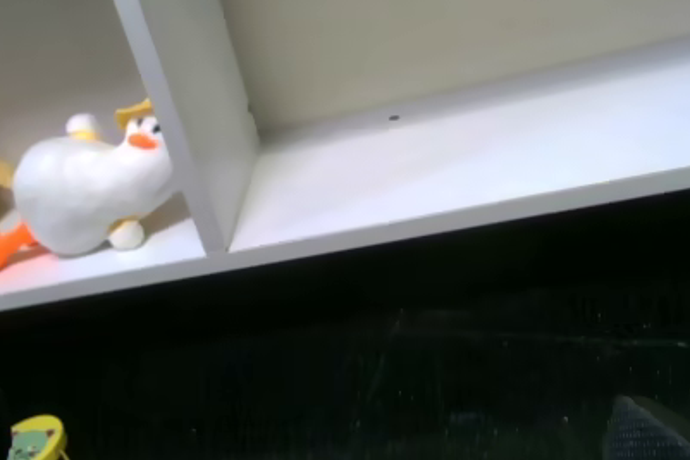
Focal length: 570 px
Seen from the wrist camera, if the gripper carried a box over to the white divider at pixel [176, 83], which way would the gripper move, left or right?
left
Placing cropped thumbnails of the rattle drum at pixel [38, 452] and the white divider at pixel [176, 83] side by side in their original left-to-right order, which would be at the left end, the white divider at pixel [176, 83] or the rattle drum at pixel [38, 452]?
the rattle drum
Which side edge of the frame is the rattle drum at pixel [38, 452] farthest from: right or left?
right
